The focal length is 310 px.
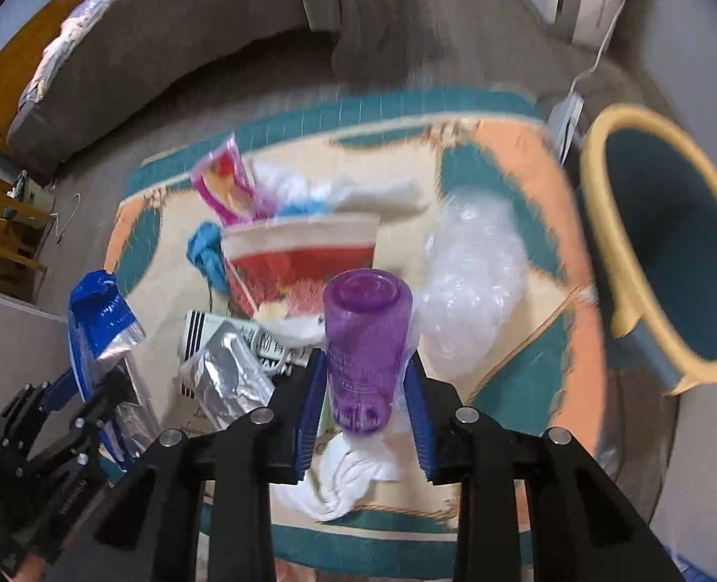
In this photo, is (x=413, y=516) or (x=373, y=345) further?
(x=413, y=516)

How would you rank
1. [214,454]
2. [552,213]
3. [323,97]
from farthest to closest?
[323,97] > [552,213] > [214,454]

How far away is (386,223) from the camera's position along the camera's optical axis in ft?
0.749

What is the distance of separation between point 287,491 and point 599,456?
228 millimetres

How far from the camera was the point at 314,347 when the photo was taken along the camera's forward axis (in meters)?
0.194

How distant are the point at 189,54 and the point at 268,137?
0.651 metres

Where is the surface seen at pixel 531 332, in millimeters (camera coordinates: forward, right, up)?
(179, 114, -28)

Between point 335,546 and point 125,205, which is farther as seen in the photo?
point 125,205

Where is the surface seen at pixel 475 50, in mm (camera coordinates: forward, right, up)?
(554, 293, 606)

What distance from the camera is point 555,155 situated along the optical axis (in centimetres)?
20.7

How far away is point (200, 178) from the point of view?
0.208 metres

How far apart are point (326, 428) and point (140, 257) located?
280 millimetres

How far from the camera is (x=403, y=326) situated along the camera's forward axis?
0.374 ft

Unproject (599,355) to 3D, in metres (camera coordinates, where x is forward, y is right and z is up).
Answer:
(0.164, 0.170, -0.047)

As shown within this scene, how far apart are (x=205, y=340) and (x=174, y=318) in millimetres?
73

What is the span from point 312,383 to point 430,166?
0.198 metres

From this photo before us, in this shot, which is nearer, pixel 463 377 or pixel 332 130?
pixel 463 377

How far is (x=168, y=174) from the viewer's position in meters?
0.299

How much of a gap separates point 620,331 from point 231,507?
213mm

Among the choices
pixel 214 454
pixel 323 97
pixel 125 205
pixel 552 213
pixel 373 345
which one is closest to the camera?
pixel 214 454

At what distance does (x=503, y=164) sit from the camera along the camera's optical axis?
21.3cm

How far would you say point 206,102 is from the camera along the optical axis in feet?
2.334

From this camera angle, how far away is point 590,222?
0.163 m
